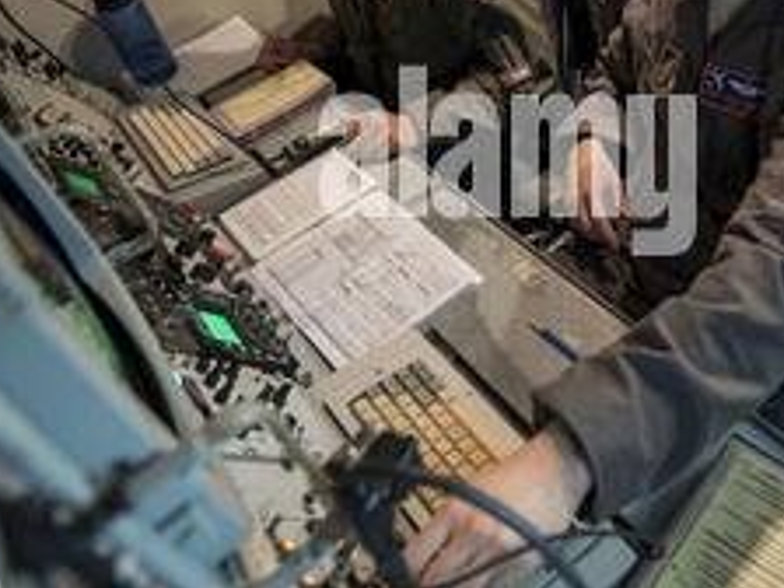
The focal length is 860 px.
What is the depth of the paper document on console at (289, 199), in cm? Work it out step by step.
Edges: (236, 246), (365, 168)
Actual span ≈ 23.2 cm
Apparent span = √((365 - 236)² + (246 - 168)²) = 151 px
Distance from the camera = focal length · actual span / apparent span = 860 · 23.2 / 151 = 132.1 cm
